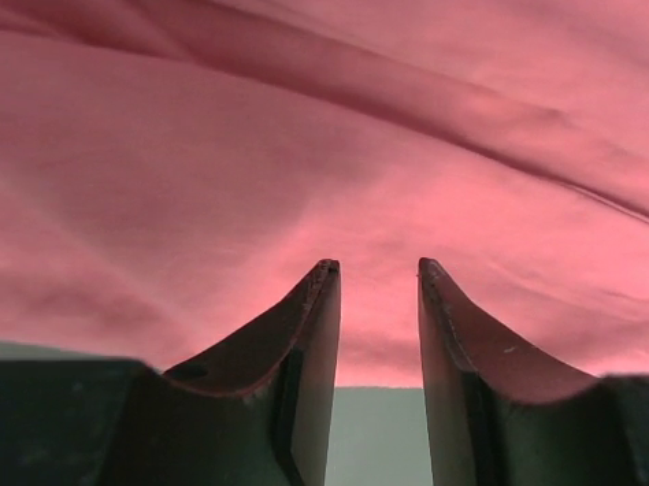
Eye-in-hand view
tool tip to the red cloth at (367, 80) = 5.4 cm
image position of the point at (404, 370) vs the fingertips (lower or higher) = lower
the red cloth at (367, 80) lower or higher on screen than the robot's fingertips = higher
